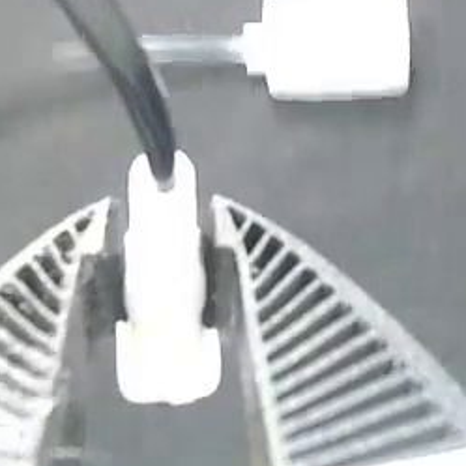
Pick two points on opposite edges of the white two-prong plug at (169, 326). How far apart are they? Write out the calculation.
Actual size ≈ 3.2 cm
Endpoints: (169, 188), (169, 403)
Size in pixels = 403 - 188 = 215 px
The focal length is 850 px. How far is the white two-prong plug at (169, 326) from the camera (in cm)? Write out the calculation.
Distance from the camera = focal length × actual size / size in pixels = 850 × 3.2 / 215 = 12.7 cm
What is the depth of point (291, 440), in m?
0.086
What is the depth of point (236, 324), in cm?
11.2
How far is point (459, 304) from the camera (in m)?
0.253
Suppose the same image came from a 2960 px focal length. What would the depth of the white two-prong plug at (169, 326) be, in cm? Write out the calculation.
Distance from the camera = focal length × actual size / size in pixels = 2960 × 3.2 / 215 = 44.1 cm
